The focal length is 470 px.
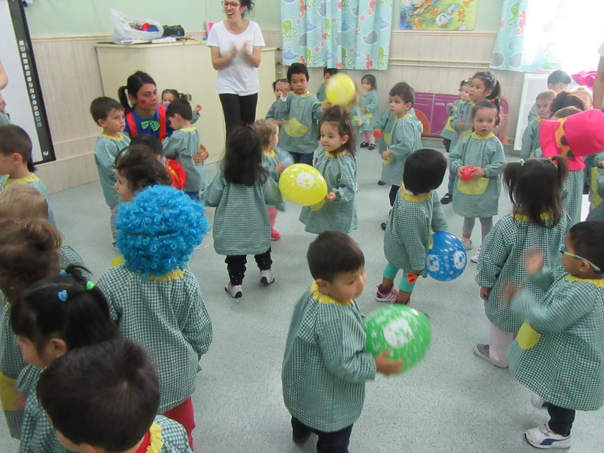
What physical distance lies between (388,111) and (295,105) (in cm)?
72

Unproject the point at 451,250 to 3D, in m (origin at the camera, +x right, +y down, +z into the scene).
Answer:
(0.65, 0.11, 2.02)

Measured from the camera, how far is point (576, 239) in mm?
1333

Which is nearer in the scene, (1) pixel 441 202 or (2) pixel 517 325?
(2) pixel 517 325

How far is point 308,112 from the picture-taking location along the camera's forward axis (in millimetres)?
3390

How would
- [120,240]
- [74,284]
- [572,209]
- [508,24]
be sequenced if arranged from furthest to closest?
[508,24], [572,209], [120,240], [74,284]

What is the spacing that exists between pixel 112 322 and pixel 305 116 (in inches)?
99.9

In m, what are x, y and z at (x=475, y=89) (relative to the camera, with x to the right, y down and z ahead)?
(1.24, -0.98, 3.32)

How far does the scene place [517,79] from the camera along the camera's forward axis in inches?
189

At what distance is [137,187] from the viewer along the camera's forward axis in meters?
1.87

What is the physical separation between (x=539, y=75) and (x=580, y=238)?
3.87m

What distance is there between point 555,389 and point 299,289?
140 cm

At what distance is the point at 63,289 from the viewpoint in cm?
102

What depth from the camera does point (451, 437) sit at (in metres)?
1.63

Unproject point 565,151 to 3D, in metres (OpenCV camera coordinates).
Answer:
(1.24, -0.35, 2.16)

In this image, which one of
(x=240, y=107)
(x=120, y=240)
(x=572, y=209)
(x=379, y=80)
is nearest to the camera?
(x=120, y=240)

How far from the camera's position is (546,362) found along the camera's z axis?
1.46 meters

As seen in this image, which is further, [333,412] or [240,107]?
[240,107]

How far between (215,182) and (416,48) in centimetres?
383

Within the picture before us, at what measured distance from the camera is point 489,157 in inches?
103

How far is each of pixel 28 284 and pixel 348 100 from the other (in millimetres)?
2461

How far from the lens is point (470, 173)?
2.56 metres

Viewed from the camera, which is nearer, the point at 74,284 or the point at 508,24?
the point at 74,284
